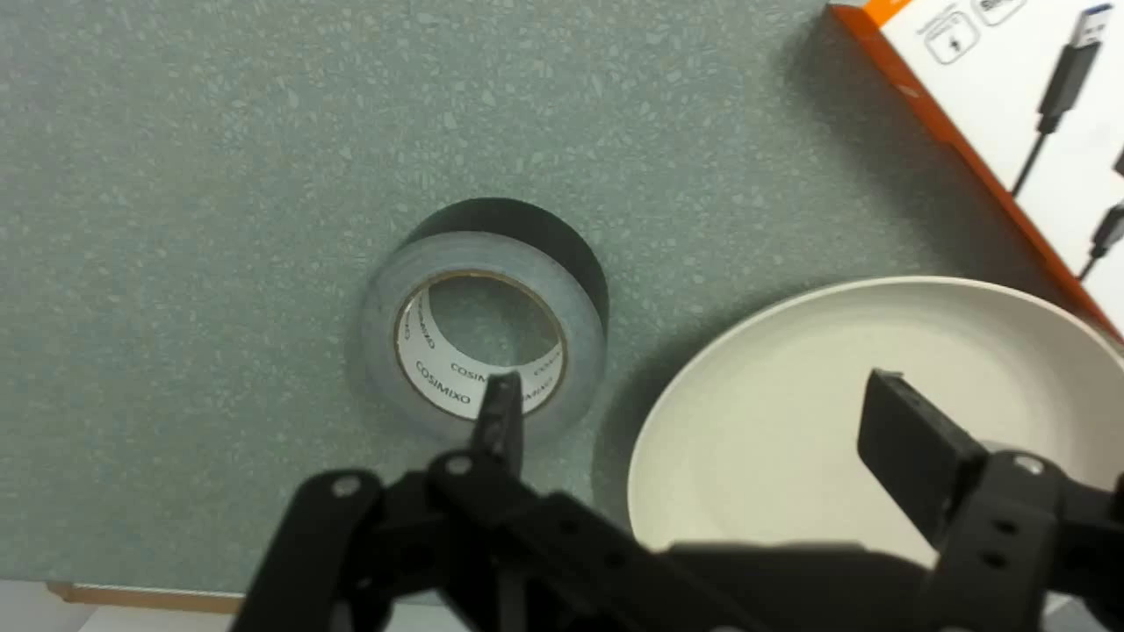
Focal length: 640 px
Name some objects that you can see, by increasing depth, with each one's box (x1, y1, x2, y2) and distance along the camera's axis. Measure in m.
- white orange box: [829, 0, 1124, 335], 0.234 m
- gray duct tape roll: [362, 198, 609, 440], 0.322 m
- white plate: [628, 276, 1124, 564], 0.357 m

